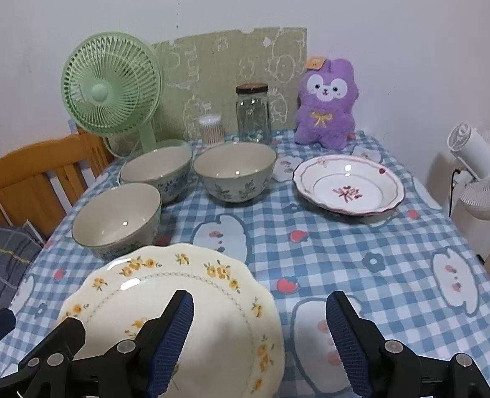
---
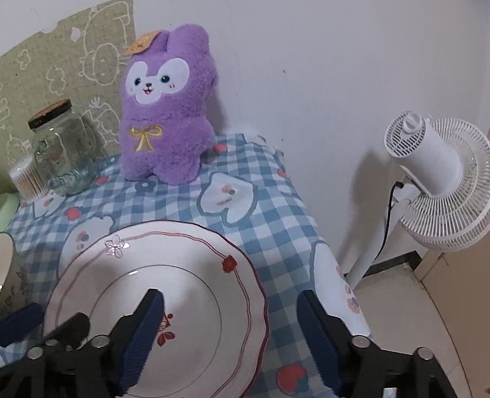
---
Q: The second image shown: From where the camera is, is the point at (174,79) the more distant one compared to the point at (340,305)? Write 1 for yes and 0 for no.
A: 1
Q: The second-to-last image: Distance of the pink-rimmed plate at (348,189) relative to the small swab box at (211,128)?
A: 34.0 cm
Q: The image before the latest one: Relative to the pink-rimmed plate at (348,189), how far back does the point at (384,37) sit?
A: 9.7 cm
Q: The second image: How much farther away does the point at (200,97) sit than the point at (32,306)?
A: 15.9 cm
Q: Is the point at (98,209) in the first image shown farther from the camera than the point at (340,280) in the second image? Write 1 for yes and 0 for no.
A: 1
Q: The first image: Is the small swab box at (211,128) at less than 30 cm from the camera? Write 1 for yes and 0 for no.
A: 0
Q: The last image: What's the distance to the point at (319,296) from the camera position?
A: 17.4 cm
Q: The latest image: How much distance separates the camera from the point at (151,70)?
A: 25.0 cm
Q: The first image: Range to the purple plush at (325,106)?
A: 51.2 cm
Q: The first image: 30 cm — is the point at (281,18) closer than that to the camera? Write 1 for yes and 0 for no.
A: 0
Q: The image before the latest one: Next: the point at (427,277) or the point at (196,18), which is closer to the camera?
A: the point at (427,277)
